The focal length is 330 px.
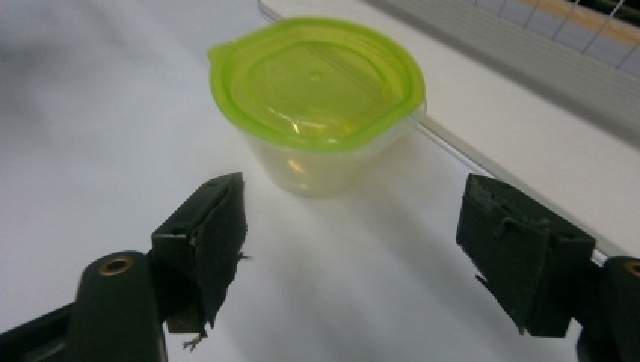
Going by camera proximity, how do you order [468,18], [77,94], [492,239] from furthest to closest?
[468,18] → [77,94] → [492,239]

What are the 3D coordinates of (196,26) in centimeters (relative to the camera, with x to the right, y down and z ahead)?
(-11.4, -14.4, 30.5)

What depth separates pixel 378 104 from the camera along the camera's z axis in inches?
6.24

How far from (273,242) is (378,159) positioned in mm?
86

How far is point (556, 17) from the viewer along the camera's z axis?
12.04 inches

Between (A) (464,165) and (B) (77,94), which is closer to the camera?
(A) (464,165)

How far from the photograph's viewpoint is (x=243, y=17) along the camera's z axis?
315 millimetres

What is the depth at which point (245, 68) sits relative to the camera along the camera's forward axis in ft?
0.564

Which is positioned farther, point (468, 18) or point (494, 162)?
point (468, 18)

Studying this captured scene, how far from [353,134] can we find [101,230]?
0.479 feet

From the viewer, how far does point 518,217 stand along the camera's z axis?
7.5 cm

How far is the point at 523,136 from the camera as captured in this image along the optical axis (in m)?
0.207

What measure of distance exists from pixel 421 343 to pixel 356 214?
0.072m

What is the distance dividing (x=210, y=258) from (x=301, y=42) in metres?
0.149

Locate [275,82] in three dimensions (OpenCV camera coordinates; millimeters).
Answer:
(-23, -51, 169)

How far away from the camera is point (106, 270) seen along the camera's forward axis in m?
0.064

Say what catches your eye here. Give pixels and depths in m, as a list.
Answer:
- tub (320, 113): 0.155 m

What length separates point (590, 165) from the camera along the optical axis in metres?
0.194
